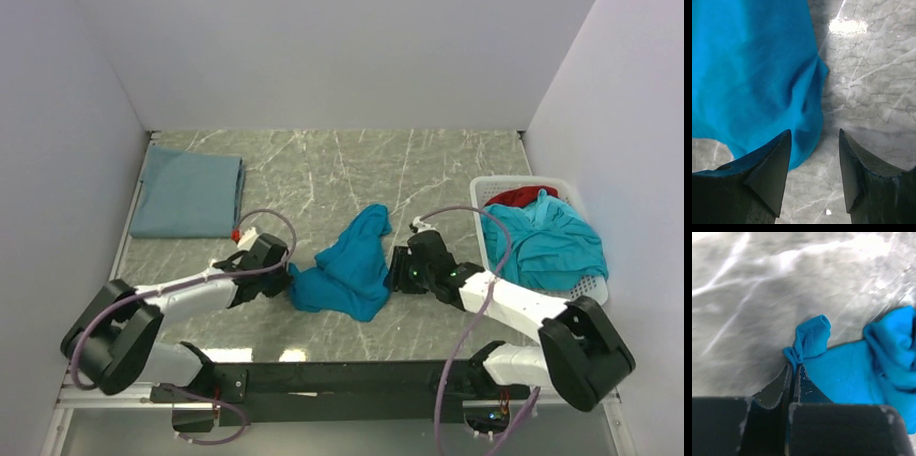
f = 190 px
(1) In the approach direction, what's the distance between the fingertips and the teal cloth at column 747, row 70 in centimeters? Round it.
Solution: 2
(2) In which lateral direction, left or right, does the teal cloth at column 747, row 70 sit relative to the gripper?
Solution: left
